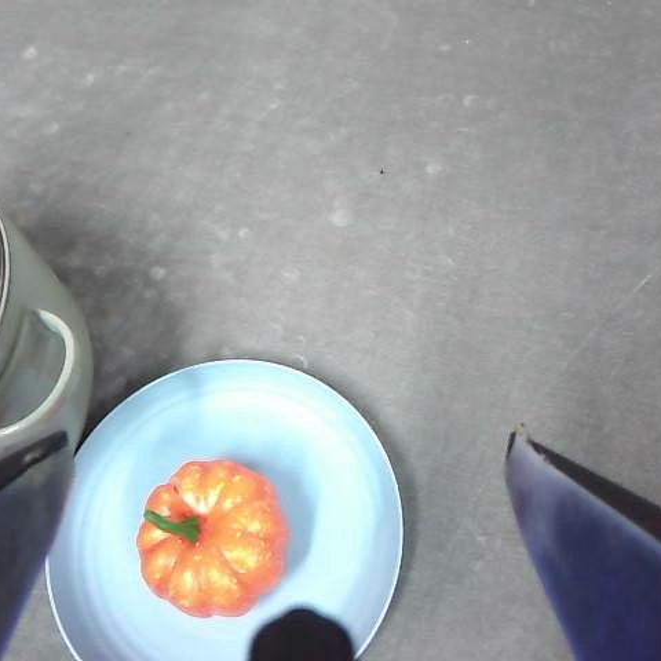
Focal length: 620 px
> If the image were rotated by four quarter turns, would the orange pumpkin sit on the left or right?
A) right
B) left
B
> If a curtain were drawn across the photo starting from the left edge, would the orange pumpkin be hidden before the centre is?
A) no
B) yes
B
